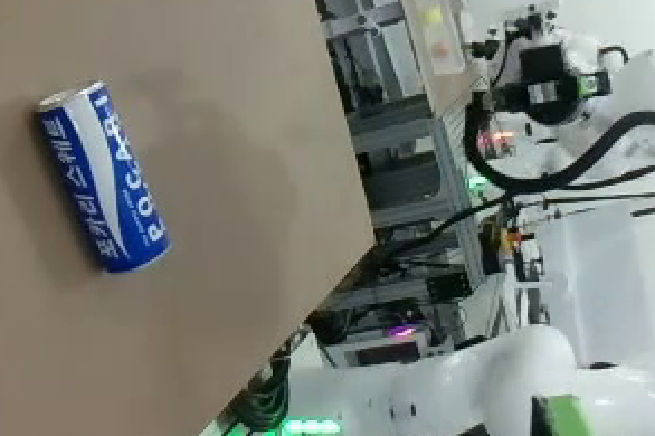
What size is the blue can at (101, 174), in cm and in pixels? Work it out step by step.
True size ≈ 13.5 cm
Edge pixels: (66, 92), (141, 266)
Apparent size = √((141 - 66)² + (266 - 92)²) = 189 px
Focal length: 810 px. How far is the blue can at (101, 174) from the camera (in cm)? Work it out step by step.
Distance = focal length × true size / apparent size = 810 × 13.5 / 189 = 57.9 cm
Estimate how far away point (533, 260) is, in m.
3.15
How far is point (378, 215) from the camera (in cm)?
288.8
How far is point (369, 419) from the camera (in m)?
1.05
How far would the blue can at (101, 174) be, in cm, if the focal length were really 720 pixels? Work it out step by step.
Distance = focal length × true size / apparent size = 720 × 13.5 / 189 = 51.4 cm
